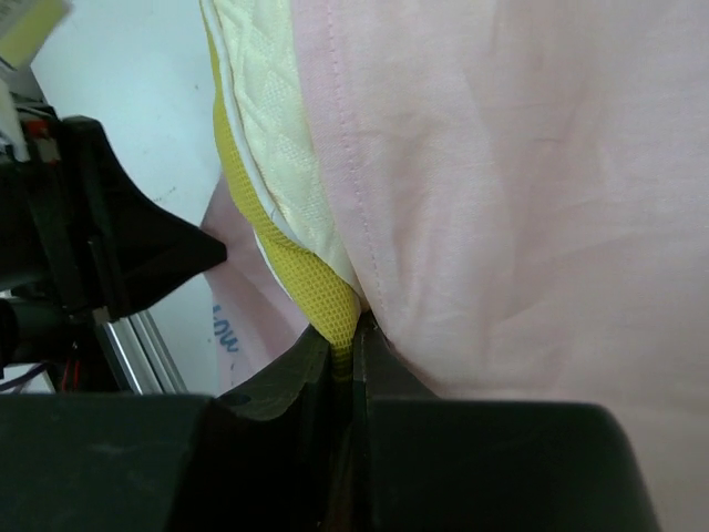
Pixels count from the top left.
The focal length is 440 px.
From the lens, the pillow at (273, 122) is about 0.112 meters away.
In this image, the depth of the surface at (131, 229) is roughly 0.224 meters.
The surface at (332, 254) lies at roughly 0.117 meters from the camera.
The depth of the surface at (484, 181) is 0.120 meters.
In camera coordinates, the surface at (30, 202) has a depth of 0.182 meters.
